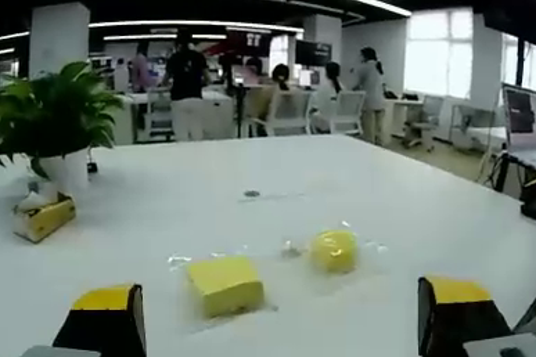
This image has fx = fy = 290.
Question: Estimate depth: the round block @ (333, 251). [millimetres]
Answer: 425 millimetres

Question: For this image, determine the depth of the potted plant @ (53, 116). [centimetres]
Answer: 47.1 centimetres

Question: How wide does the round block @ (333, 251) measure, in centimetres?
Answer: 7.3 centimetres

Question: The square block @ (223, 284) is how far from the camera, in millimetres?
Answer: 332 millimetres

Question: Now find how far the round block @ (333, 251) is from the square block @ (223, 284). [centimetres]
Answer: 17.7 centimetres

